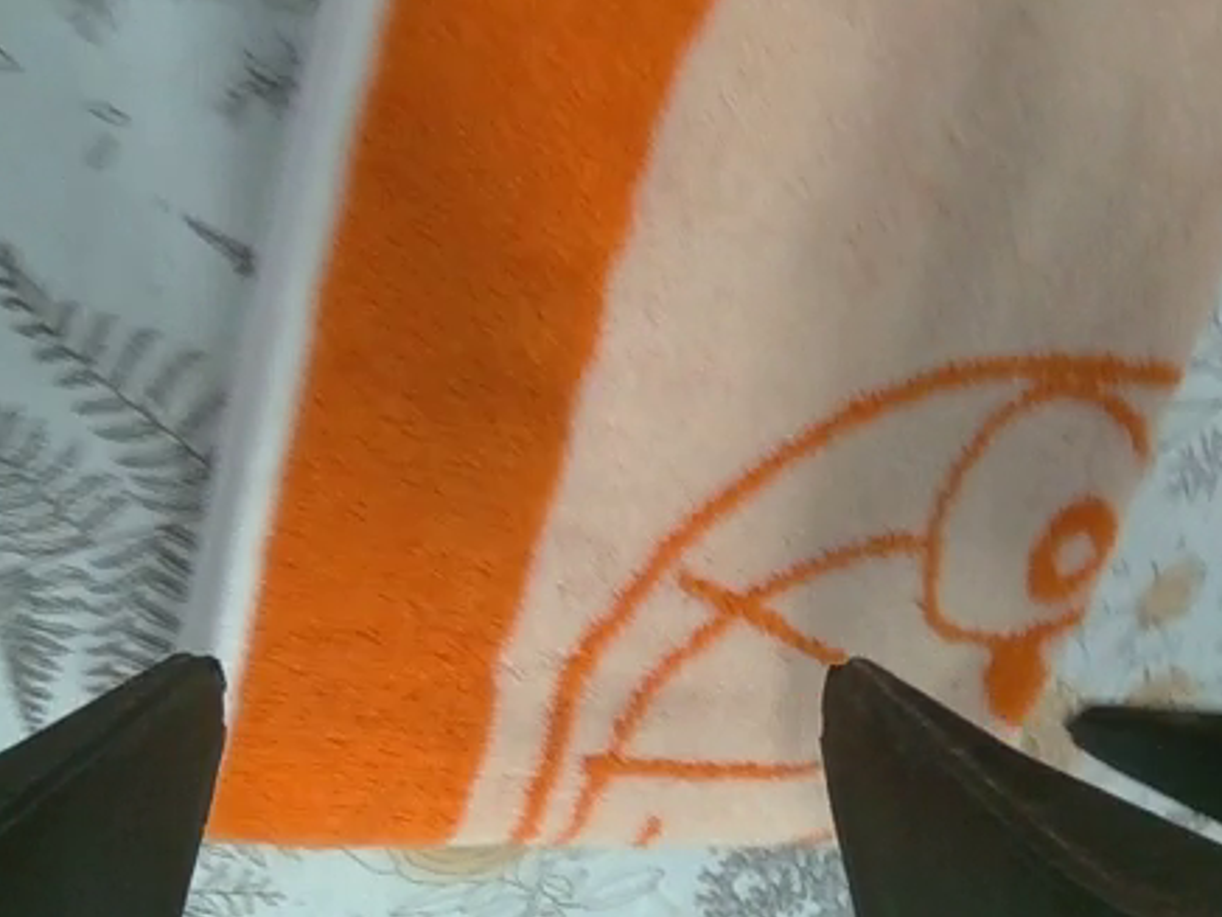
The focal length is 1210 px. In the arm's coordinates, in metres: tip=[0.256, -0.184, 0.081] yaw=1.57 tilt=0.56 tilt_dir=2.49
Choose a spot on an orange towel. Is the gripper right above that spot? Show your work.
Orange towel: at (794, 119)
Where the gripper would land: (402, 504)
Gap right in the image ≈ 0.066 m
Gap up in the image ≈ 0.058 m
Image right, in the arm's axes = (cos(yaw), sin(yaw)) = (cos(1.57), sin(1.57)) = (0.001, 1.000)
Image up, in the arm's axes = (-sin(yaw), cos(yaw)) = (-1.000, 0.001)
Move = gap right * image right + gap up * image up = 0.066 * (0.001, 1.000) + 0.058 * (-1.000, 0.001) = (-0.058, 0.066) m
New position = tip + move = (0.256, -0.184) + (-0.058, 0.066) = (0.198, -0.118) m
Distance to move = sqrt((-0.058)^2 + 0.066^2) = 0.088 m
Lined up (within 0.02 m)? 0.088 >= 0.02, so no
